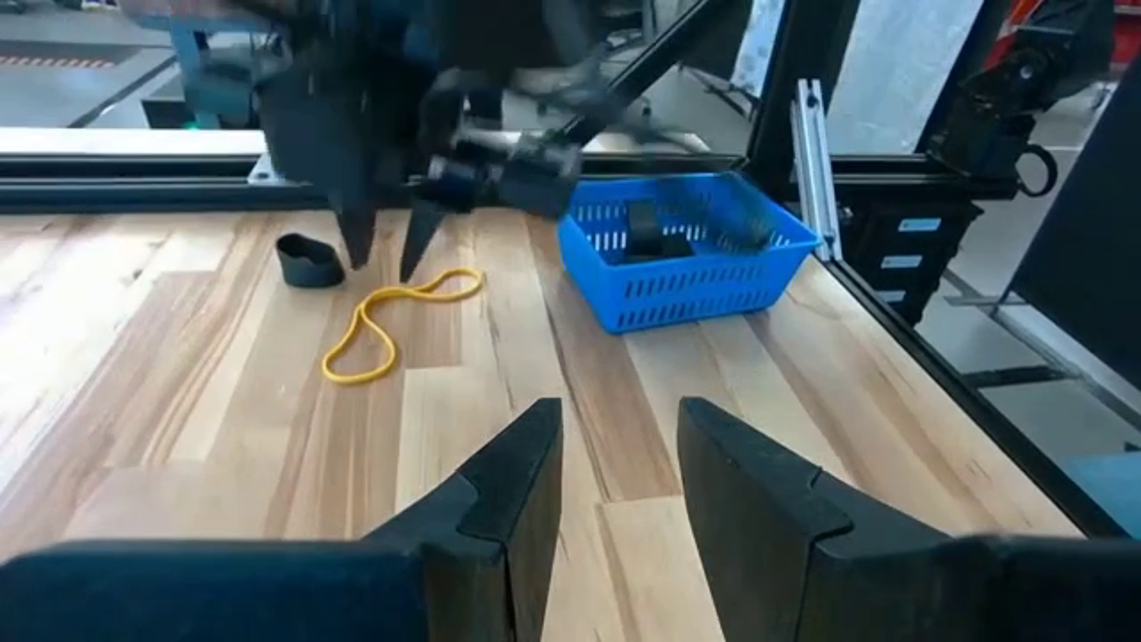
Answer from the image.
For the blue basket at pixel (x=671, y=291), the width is 16.5 cm.
